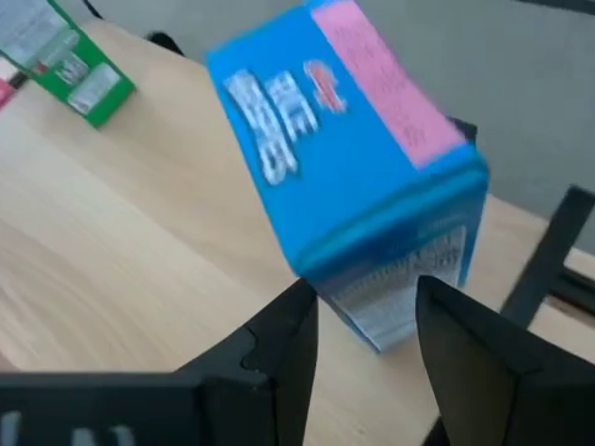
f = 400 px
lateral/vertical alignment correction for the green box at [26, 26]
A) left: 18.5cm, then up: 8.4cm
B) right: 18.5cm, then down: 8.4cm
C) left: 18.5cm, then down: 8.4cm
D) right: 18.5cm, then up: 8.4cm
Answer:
A
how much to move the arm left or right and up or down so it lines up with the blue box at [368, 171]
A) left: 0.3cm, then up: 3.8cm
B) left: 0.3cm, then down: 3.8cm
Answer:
A
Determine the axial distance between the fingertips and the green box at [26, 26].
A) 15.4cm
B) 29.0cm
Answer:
A
